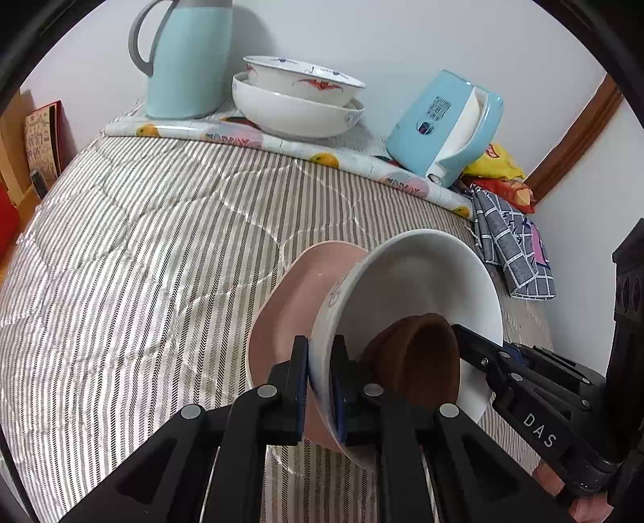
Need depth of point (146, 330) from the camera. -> 15.1 centimeters
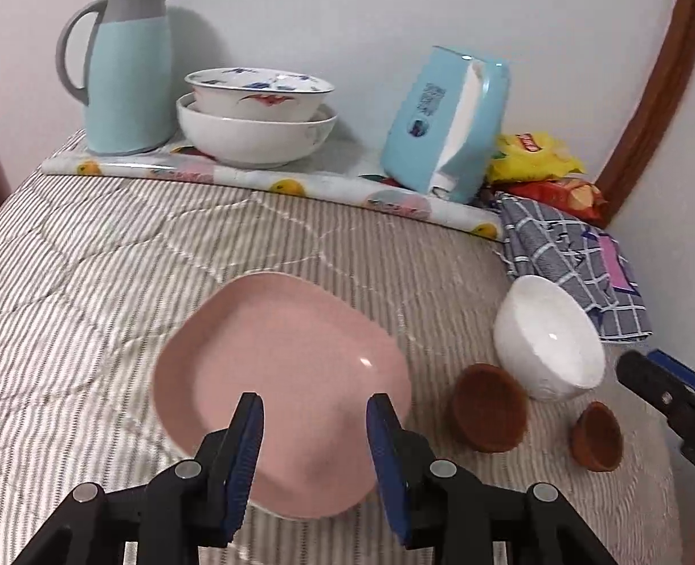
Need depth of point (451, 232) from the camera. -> 41.9 centimeters
